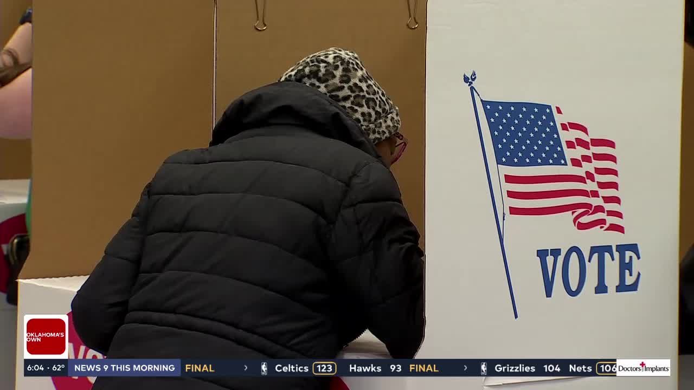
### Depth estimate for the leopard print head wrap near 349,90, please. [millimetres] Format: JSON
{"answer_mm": 2588}

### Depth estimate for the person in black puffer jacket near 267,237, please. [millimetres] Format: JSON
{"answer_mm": 2279}

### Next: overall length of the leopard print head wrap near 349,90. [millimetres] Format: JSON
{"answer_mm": 262}

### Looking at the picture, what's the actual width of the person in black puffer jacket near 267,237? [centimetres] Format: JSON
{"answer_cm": 57.0}

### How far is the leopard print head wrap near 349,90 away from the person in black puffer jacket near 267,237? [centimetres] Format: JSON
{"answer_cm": 47.1}

